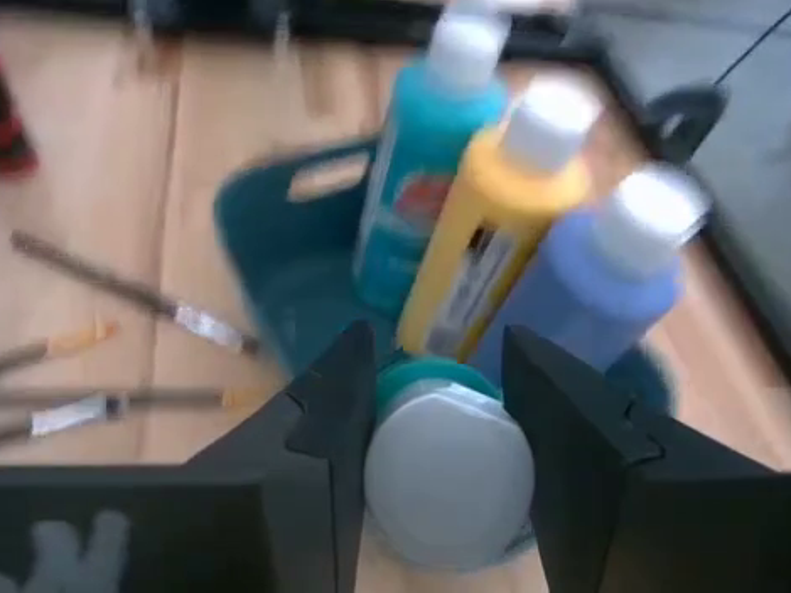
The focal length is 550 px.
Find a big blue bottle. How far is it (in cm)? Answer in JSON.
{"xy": [596, 290], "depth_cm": 17.5}
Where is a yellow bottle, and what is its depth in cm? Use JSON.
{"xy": [521, 182], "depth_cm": 20.1}
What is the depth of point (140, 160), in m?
0.36
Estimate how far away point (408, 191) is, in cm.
25.0
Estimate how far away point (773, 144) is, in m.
2.29
